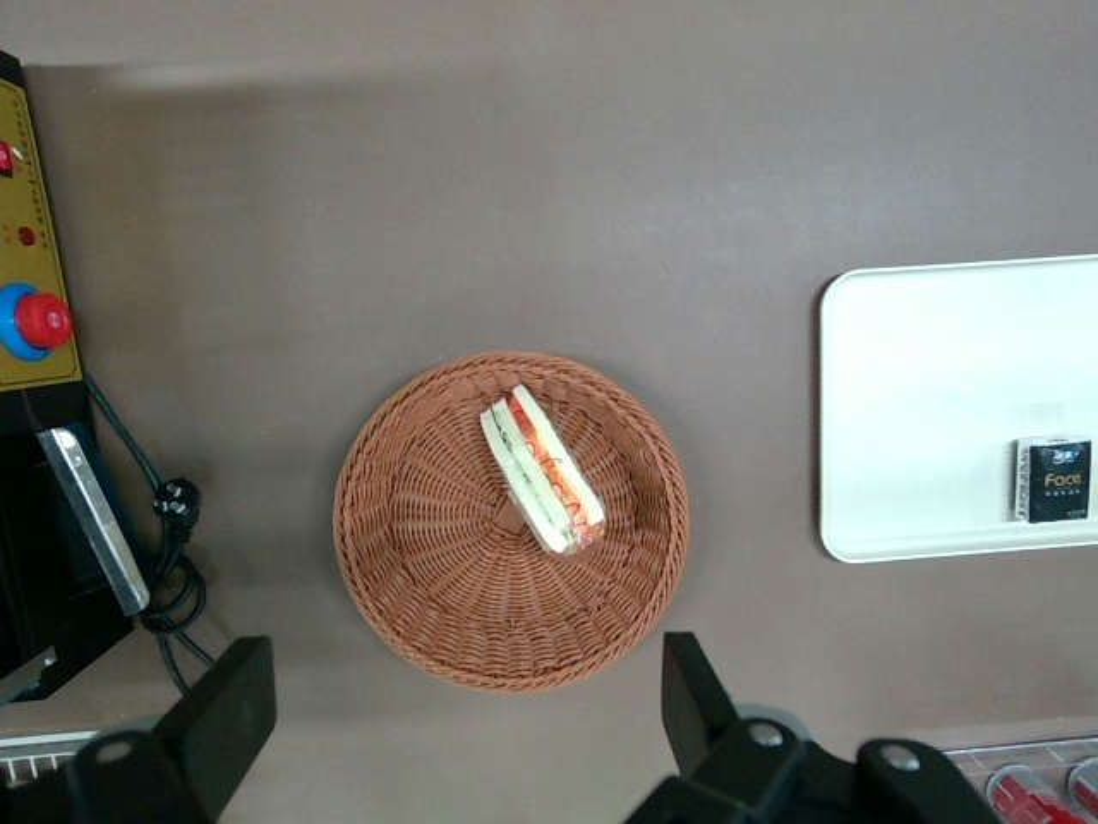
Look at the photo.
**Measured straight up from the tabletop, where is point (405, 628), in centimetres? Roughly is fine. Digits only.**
4

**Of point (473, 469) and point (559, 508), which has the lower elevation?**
point (473, 469)

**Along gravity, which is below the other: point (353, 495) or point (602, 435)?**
point (602, 435)

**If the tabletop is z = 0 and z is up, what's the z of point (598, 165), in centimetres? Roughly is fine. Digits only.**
0

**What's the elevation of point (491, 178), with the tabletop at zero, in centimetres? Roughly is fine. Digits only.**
0

